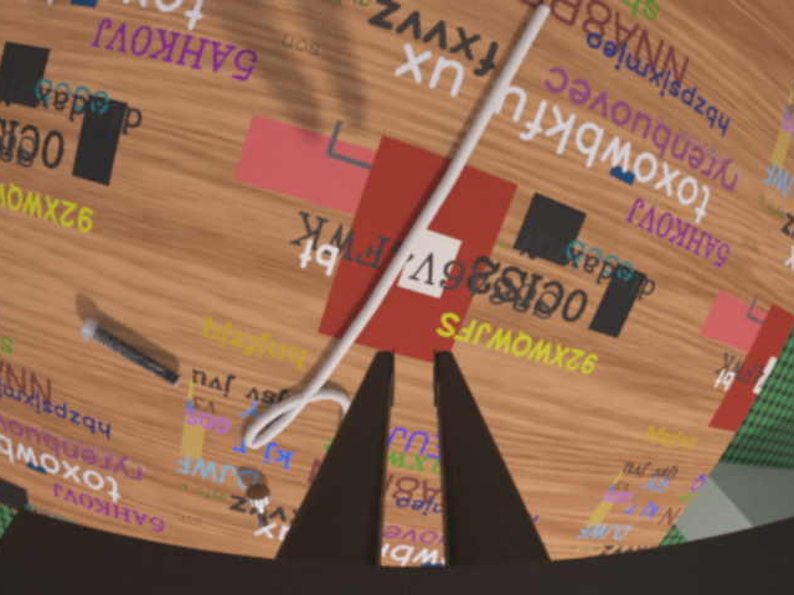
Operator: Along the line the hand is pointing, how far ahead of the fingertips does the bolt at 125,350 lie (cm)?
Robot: about 3.8 cm
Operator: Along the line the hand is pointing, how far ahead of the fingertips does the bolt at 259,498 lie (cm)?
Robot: about 3.1 cm
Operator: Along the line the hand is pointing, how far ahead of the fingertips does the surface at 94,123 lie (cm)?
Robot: about 5.8 cm
